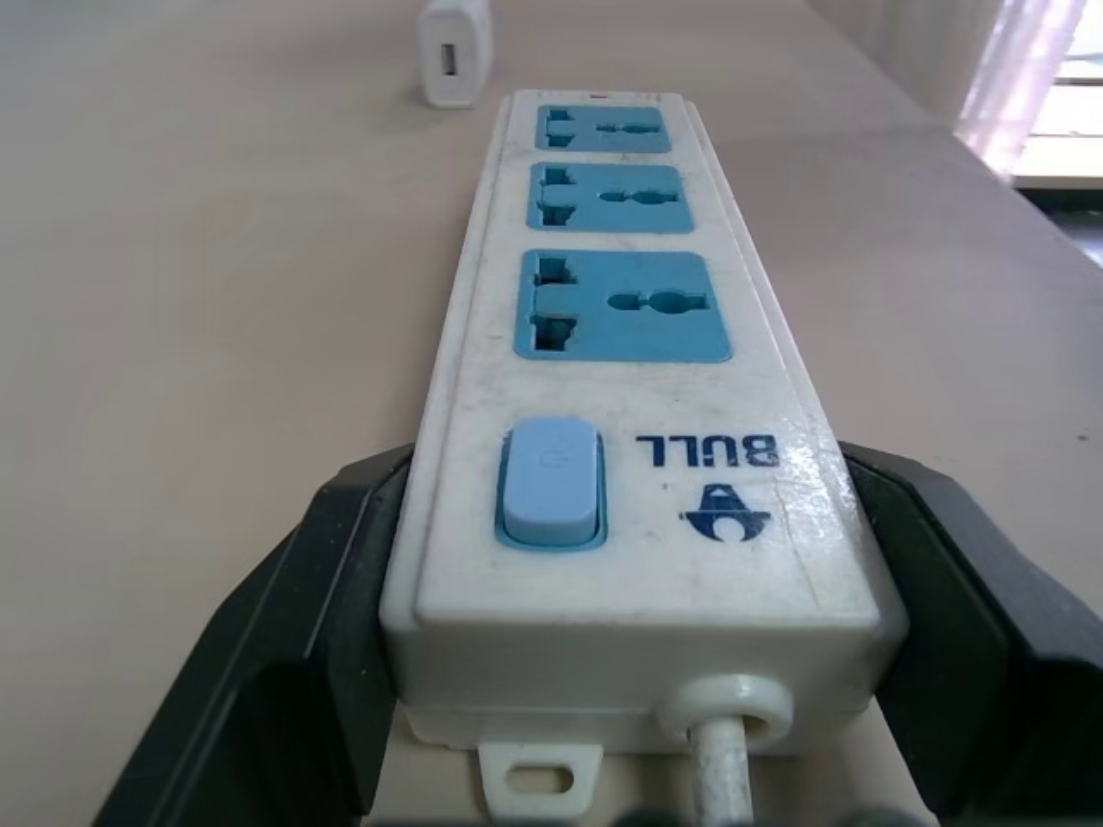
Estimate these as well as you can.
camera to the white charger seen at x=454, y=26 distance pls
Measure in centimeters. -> Roughly 26cm
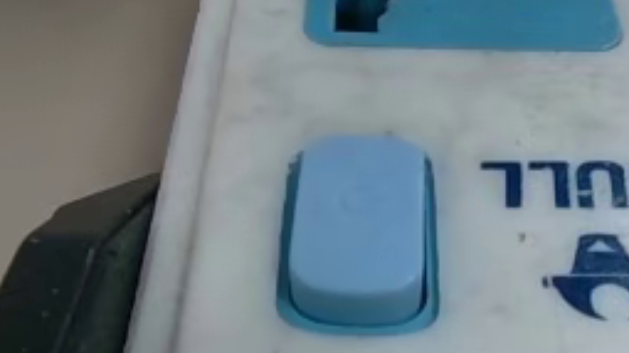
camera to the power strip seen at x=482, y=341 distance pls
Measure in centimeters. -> Roughly 8cm
